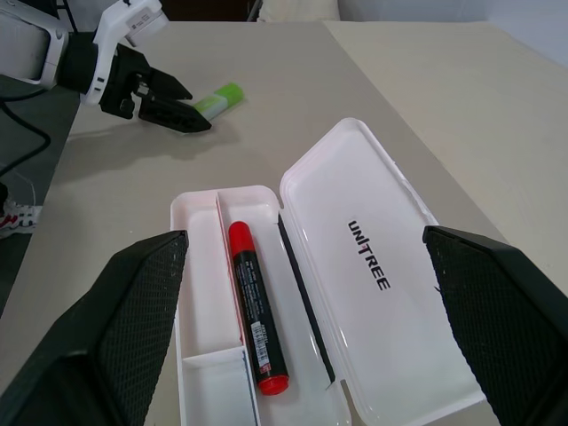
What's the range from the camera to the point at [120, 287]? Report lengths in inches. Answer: Depth: 2.6 in.
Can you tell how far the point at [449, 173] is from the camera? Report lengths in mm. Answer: 366 mm from the camera.
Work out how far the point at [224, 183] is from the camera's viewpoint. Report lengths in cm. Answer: I'd estimate 32.7 cm.
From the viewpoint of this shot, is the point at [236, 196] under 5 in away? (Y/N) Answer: N
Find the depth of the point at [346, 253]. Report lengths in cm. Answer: 22.4 cm.
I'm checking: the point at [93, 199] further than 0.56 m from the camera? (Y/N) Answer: N
